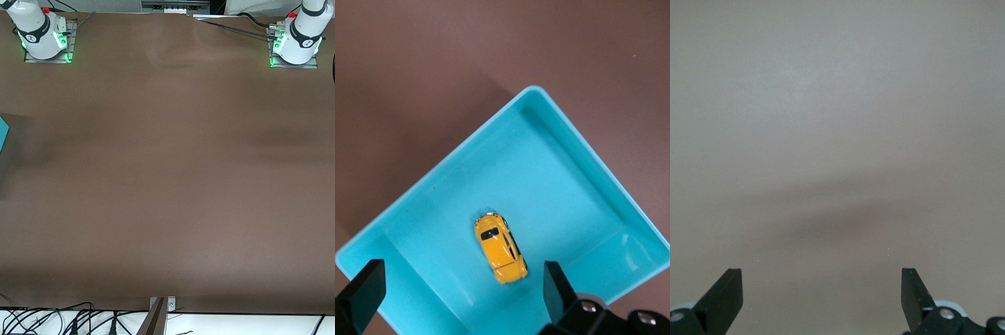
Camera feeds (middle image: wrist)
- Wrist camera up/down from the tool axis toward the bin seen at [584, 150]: up
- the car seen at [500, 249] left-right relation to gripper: right
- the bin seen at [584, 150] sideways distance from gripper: right 12.0 cm
